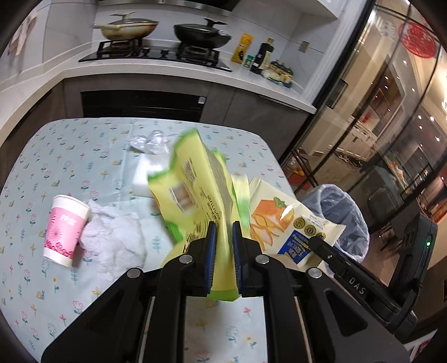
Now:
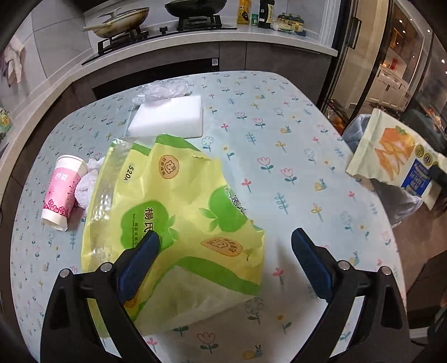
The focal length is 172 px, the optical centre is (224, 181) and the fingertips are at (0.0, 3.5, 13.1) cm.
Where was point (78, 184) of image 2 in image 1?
[84, 229]
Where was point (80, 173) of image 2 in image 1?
[86, 219]
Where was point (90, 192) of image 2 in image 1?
[100, 243]
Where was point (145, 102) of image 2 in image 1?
[147, 154]
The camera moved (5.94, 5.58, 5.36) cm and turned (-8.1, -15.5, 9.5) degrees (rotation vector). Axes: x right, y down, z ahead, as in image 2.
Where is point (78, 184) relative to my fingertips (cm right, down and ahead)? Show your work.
In image 1: (84, 229)
Lens distortion: too large to triangulate
Estimated depth ~ 15.0 cm
Right of the camera ~ -17.4 cm
Down from the camera ~ 0.4 cm
From the fingertips = (right, down, depth) - fingertips = (-17.4, 0.4, 15.0) - (0.0, 3.5, 13.1) = (-17.4, -3.1, 1.9) cm
If I closed now, would that point be between the fingertips? no
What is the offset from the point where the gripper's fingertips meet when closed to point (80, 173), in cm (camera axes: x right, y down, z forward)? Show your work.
In image 1: (86, 219)
Lens distortion: too large to triangulate
Estimated depth ~ 15.4 cm
Right of the camera ~ -17.4 cm
Down from the camera ~ -0.9 cm
From the fingertips = (right, down, depth) - fingertips = (-17.4, -0.9, 15.4) - (0.0, 3.5, 13.1) = (-17.4, -4.4, 2.3) cm
If I closed now, would that point be between the fingertips? no
